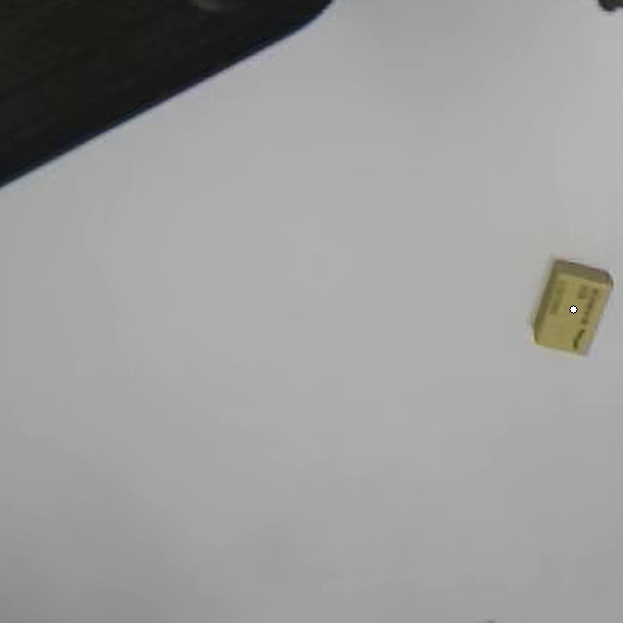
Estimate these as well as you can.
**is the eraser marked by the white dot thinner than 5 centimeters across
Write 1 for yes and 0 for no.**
1

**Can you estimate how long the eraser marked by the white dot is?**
3.5 centimeters

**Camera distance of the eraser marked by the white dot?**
35.2 centimeters

